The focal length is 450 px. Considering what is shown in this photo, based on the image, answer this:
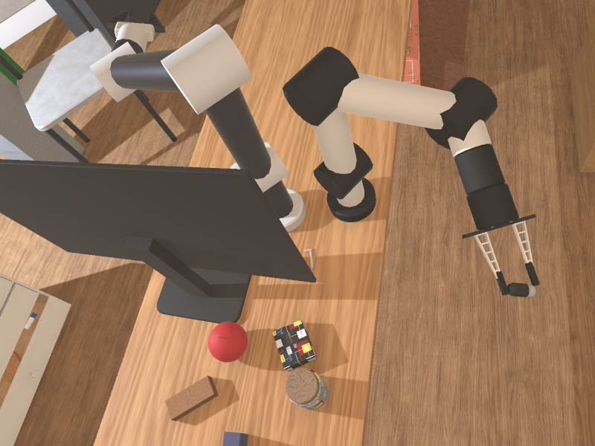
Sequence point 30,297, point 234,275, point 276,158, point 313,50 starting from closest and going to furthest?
1. point 276,158
2. point 234,275
3. point 313,50
4. point 30,297

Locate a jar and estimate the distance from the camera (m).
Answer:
(306, 389), 0.803 m

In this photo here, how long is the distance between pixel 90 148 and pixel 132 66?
5.789ft

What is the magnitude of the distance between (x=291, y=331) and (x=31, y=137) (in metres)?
1.76

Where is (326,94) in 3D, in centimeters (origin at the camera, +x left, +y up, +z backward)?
(-4.6, 20.0, -69.5)

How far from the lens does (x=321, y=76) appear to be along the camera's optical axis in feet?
2.27

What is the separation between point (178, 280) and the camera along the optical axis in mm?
959

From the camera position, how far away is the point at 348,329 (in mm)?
931

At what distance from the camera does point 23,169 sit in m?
0.66

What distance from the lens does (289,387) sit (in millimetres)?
812

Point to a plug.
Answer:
[520,290]

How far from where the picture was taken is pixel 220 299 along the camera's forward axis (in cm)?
102.9

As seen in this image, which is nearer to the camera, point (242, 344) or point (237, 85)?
point (237, 85)

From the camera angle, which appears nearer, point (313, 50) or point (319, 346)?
point (319, 346)

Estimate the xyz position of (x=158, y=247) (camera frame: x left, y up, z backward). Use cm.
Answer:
(26.0, -4.5, -83.7)

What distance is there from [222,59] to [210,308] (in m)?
0.61

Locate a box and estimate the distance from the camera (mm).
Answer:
[294,345], 917 mm

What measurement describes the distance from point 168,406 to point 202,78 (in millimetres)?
684

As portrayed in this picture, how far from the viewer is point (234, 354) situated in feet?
2.99

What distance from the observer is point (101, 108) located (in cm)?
248.1
